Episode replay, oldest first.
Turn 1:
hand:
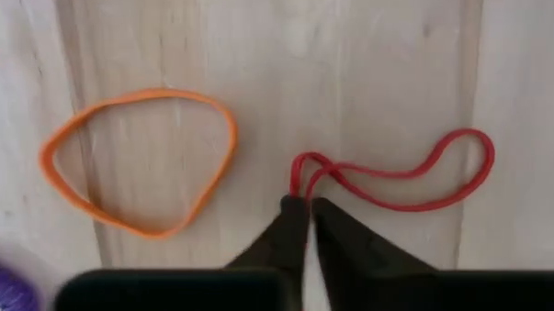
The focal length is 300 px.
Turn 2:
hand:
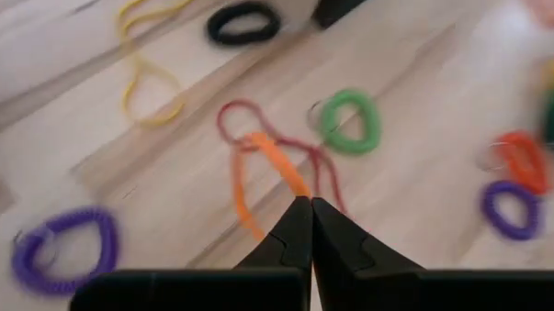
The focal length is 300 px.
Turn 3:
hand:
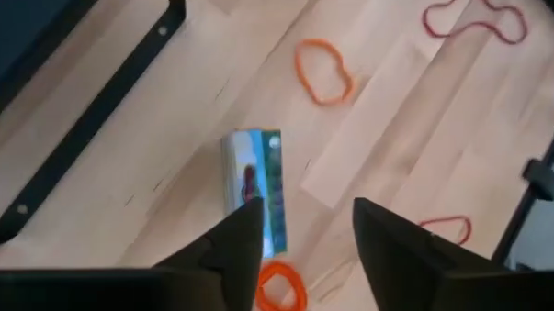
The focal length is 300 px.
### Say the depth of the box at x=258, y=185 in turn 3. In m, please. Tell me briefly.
0.165 meters or so.

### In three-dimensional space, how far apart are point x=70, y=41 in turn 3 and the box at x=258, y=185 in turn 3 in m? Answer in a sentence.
My estimate is 0.189 meters.

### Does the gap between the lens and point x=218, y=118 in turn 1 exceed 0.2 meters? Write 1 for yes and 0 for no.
0

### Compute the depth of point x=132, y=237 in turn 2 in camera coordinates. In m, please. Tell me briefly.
Depth: 0.180 meters.

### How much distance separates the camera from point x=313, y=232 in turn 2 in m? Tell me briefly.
Roughly 0.083 meters from the viewpoint.

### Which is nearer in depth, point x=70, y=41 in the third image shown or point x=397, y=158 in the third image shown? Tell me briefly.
Point x=70, y=41 in the third image shown.

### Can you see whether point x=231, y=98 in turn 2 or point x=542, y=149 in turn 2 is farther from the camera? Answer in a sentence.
The more distant is point x=542, y=149 in turn 2.

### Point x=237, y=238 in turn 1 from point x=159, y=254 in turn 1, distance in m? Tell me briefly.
Close to 0.029 meters.

